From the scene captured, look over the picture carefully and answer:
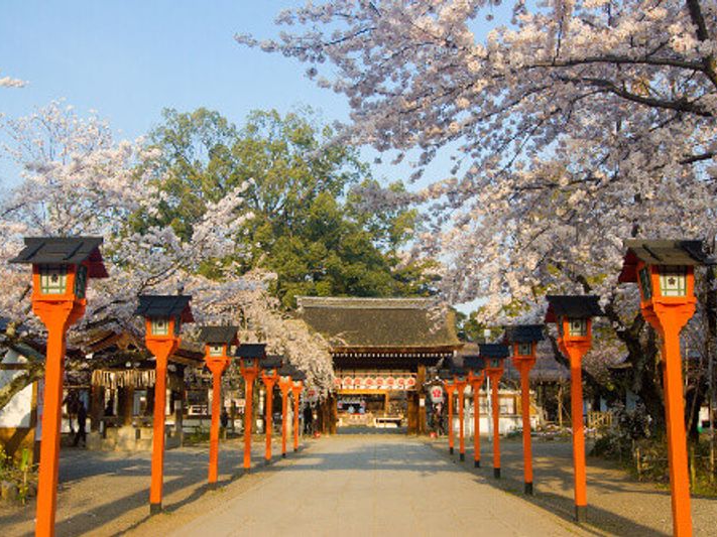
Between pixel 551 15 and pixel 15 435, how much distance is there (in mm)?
13295

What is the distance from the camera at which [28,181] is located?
11759 millimetres

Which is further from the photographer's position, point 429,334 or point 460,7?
point 429,334

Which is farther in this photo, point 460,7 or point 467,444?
point 467,444

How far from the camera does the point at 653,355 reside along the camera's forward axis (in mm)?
16948

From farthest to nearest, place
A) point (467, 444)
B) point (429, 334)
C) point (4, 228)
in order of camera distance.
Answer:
1. point (429, 334)
2. point (467, 444)
3. point (4, 228)

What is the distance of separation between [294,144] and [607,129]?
42.8m

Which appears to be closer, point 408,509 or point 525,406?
point 408,509

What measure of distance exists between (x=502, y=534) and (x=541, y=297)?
10.0 metres

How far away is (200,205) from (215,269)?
36.5 ft

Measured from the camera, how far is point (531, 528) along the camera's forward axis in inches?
375

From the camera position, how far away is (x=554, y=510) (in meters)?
11.4

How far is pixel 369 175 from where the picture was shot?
54342 millimetres

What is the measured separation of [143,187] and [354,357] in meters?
26.1

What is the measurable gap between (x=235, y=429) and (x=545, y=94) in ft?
105

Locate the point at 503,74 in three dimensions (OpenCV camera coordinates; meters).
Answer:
(1.62, -2.17, 8.61)

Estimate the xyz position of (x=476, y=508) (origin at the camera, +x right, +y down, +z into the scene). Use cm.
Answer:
(174, 354, 1143)

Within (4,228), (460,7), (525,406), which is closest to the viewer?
(460,7)

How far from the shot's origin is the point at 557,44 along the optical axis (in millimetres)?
8594

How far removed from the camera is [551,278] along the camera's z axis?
1572cm

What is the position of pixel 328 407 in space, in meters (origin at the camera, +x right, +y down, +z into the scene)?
(-1.51, 6.94, 38.63)

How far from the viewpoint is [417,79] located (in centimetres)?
956

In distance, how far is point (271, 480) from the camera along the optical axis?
1583 cm
